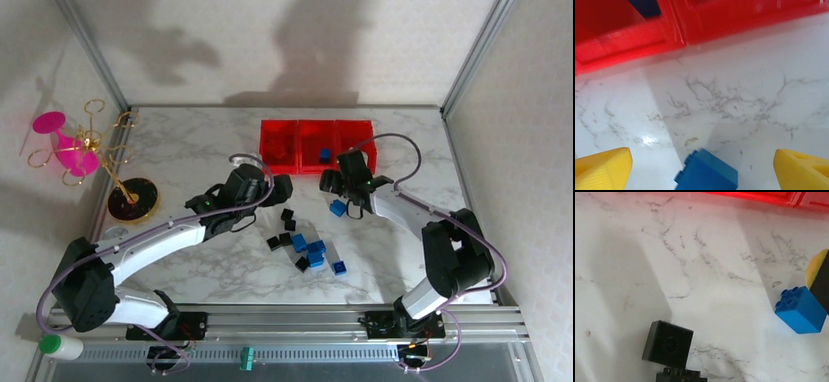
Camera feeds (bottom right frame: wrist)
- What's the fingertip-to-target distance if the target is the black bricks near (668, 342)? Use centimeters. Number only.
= 14.4
